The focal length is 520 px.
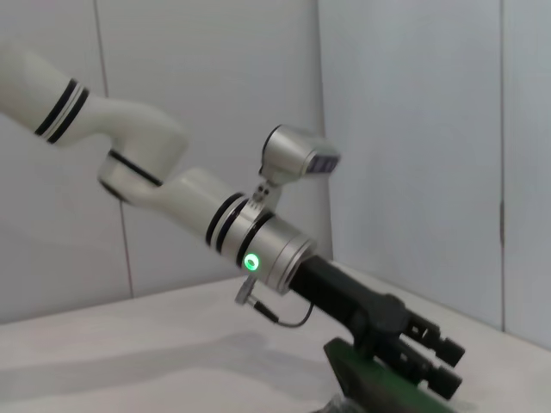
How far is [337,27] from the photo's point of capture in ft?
2.81

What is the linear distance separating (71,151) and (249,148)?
28.1 centimetres

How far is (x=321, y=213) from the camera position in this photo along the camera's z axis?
96.6 cm

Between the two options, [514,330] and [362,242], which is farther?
[362,242]

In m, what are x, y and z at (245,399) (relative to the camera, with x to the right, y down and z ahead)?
(-0.033, 0.178, 0.487)

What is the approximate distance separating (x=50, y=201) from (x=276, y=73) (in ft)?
1.35

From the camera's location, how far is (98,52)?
0.76 meters

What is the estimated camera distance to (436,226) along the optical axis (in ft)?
2.33

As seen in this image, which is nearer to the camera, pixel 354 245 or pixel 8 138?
pixel 8 138

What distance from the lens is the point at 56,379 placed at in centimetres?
56.0

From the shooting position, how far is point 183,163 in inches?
32.98

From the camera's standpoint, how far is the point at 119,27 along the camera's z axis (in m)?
0.76

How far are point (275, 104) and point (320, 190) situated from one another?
0.18m

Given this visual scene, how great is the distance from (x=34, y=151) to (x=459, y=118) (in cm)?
57.5

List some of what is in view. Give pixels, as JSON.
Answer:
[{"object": "green lid", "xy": [379, 383]}]

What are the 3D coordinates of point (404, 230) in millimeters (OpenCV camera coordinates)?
(182, 33, 774)

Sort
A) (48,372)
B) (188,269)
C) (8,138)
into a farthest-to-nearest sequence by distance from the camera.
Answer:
(188,269) → (8,138) → (48,372)

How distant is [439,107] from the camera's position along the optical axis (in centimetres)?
67.7
